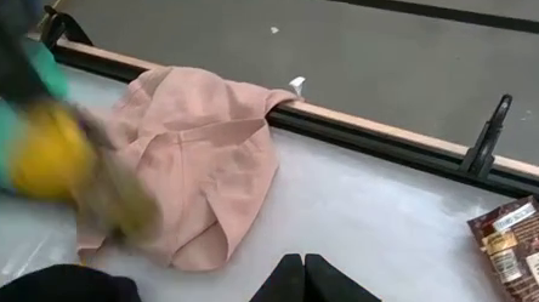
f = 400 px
To push the black clamp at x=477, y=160 out of the shot without it ever being centred, should the camera turn right or left? left
If I crop the image to keep only what lies left of the gripper, will the black clamp still be in the crop? no
